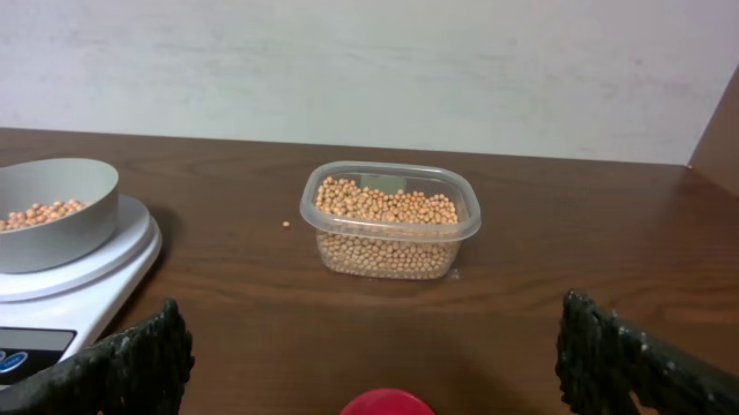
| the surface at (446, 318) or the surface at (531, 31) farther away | surface at (531, 31) |
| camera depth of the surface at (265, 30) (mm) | 524 |
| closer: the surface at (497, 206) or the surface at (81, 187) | surface at (81, 187) |
